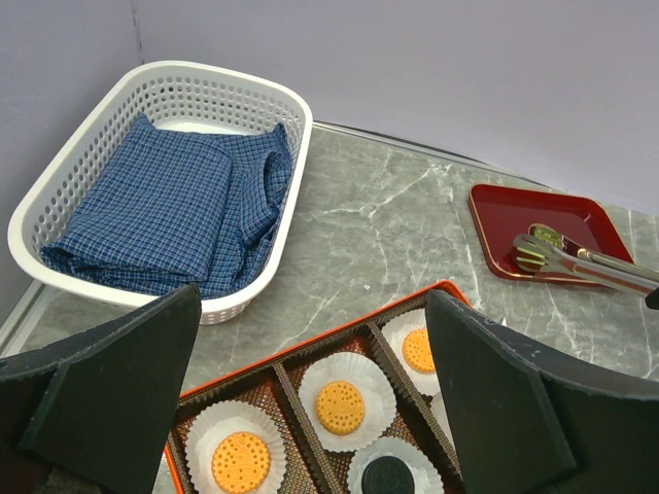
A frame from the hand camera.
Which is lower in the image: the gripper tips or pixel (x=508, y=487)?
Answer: pixel (x=508, y=487)
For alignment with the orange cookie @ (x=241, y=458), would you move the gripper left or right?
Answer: left
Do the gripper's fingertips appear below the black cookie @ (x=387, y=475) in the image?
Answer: no
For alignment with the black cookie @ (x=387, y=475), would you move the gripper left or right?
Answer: right
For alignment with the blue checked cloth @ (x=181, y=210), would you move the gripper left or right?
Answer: left
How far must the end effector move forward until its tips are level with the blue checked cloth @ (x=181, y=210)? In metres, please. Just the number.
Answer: 0.229
